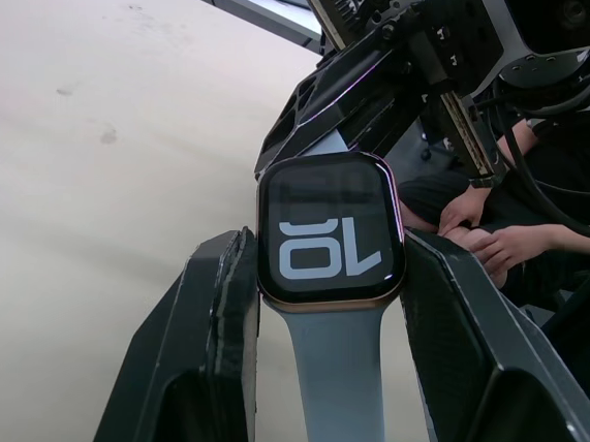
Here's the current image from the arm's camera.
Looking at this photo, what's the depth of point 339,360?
Its depth is about 9.5 cm.
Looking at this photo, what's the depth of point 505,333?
Its depth is about 6.1 cm.
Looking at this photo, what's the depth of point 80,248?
Its depth is about 18.8 cm.
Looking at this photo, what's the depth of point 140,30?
Its depth is about 37.8 cm.
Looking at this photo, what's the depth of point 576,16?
Its depth is about 11.7 cm.
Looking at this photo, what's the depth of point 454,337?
Its depth is about 6.7 cm.
